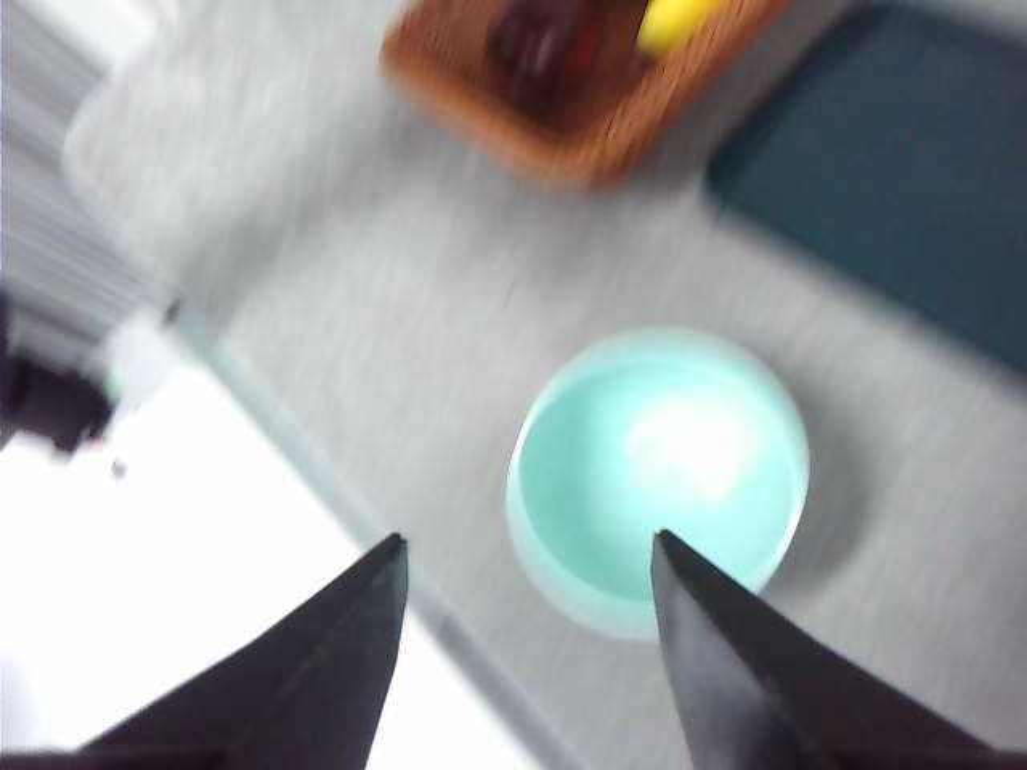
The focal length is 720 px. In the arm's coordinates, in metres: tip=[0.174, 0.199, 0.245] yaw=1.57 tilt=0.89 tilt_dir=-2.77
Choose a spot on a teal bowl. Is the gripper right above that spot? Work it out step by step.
Teal bowl: at (665, 429)
Where the gripper would land: (733, 658)
Error right in the picture ≈ -0.020 m
Error up in the picture ≈ 0.105 m
Picture right, in the arm's axes = (cos(yaw), sin(yaw)) = (cos(1.57), sin(1.57)) = (0.001, 1.000)
Picture up, in the arm's axes = (-sin(yaw), cos(yaw)) = (-1.000, 0.001)
Move = error right · picture right + error up · picture up = -0.020 · (0.001, 1.000) + 0.105 · (-1.000, 0.001) = (-0.105, -0.020) m
Goal = tip + move = (0.174, 0.199) + (-0.105, -0.020) = (0.069, 0.179) m
Length of the move = √((-0.105)² + (-0.020)²) = 0.107 m
Lined up (within 0.02 m)? 0.107 ≥ 0.02, so no
